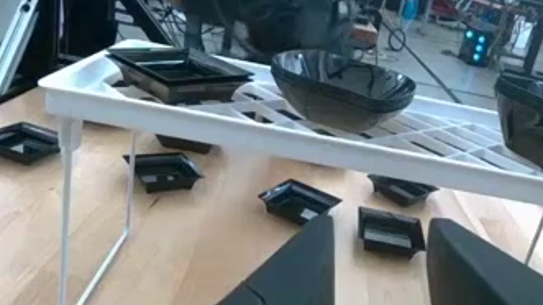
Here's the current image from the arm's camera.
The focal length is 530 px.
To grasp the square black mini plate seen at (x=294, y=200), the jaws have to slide left.
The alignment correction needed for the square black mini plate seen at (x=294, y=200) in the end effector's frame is 4cm left and 15cm down.
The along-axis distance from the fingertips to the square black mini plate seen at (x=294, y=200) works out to 35cm.
